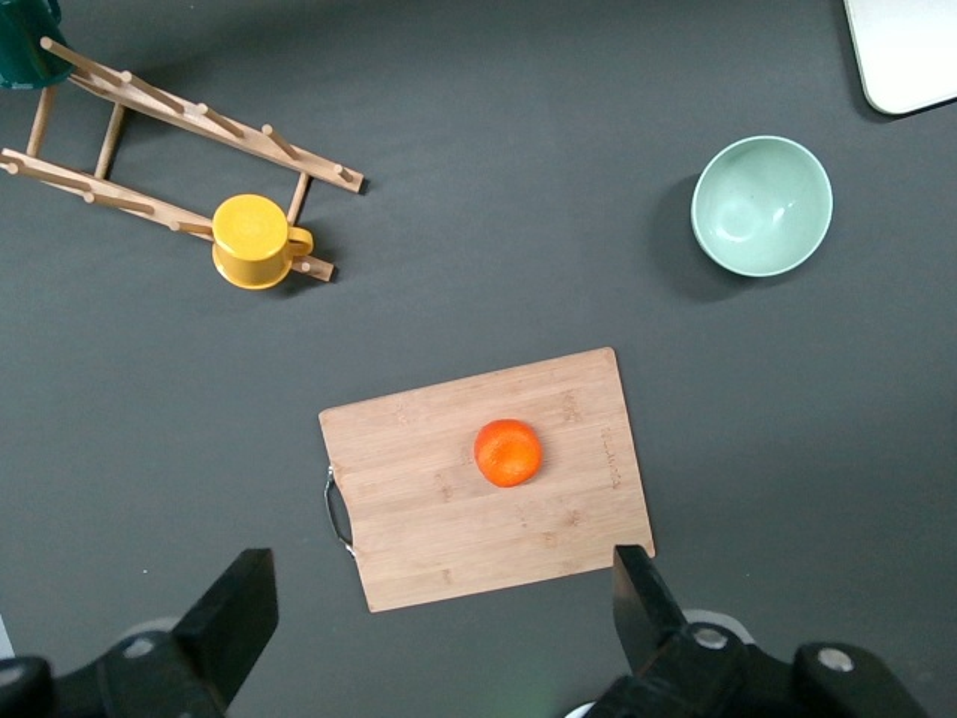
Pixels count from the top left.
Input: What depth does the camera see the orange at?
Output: Roughly 58.0 centimeters
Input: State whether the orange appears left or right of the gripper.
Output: Right
